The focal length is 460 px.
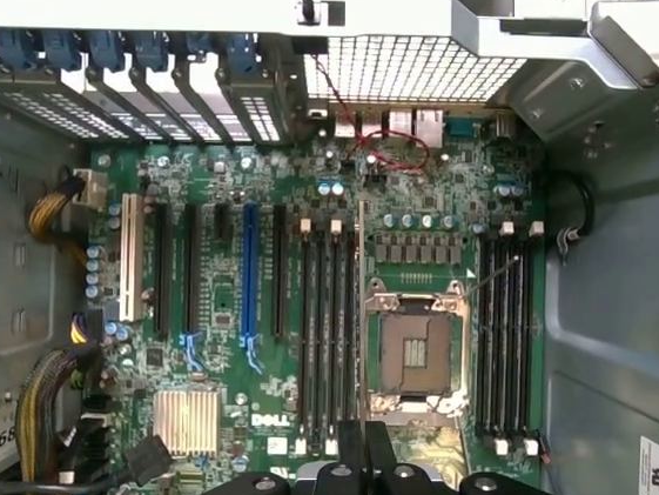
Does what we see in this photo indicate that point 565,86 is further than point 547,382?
No

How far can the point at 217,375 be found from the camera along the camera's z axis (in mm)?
321

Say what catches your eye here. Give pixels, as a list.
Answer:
- ram (361,316)

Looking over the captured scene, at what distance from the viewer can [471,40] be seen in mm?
188

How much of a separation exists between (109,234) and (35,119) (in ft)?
0.283

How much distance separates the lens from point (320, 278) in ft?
1.060

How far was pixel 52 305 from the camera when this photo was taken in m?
0.294

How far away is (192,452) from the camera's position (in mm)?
313

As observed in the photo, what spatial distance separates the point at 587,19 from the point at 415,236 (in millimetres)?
166

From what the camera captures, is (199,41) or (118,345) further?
(118,345)

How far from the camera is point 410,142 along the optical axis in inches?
12.28

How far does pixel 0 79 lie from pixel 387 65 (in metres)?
0.187

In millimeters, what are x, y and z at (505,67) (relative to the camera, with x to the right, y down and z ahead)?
(91, -92, 240)

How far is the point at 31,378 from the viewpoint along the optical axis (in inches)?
9.38

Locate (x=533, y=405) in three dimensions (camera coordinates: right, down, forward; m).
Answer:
(0.143, 0.111, 0.320)

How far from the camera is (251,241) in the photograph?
0.318m

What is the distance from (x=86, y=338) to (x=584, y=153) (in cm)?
32.4

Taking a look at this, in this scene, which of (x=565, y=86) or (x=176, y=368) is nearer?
(x=565, y=86)
